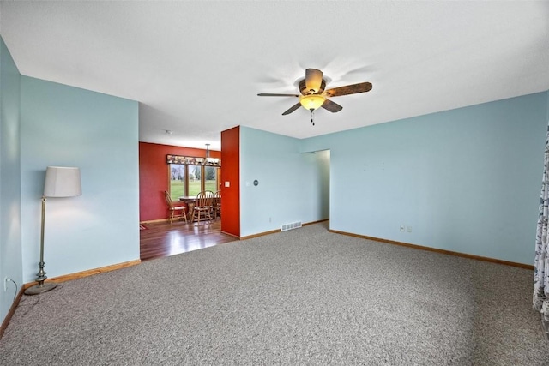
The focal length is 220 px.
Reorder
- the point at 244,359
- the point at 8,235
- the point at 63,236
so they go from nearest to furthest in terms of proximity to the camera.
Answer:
the point at 244,359 < the point at 8,235 < the point at 63,236

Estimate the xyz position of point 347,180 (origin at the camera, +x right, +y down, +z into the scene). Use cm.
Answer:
(173, -6, 510)

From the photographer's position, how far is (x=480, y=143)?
135 inches

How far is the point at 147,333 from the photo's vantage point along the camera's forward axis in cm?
176

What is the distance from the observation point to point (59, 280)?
105 inches

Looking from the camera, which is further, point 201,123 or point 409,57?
point 201,123

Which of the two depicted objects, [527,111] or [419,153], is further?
[419,153]

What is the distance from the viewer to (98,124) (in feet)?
9.75

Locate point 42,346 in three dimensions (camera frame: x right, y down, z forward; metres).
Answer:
(-1.73, 1.22, 1.61)

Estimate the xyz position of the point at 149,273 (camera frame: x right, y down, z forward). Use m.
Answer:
(-1.69, 1.23, 2.93)

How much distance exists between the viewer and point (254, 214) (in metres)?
4.96

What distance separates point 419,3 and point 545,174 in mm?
2146

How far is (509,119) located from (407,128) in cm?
136

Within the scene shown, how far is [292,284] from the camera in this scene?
2.62 m

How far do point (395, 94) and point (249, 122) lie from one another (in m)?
2.64

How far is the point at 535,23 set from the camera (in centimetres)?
169

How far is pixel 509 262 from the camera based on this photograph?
319cm

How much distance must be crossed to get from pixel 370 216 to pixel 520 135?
8.51 feet

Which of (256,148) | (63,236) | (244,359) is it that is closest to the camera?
(244,359)

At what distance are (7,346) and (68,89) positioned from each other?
277cm

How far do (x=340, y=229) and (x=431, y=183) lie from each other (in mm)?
2111

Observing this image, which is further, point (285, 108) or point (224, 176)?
point (224, 176)

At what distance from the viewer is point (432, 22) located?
1.68m
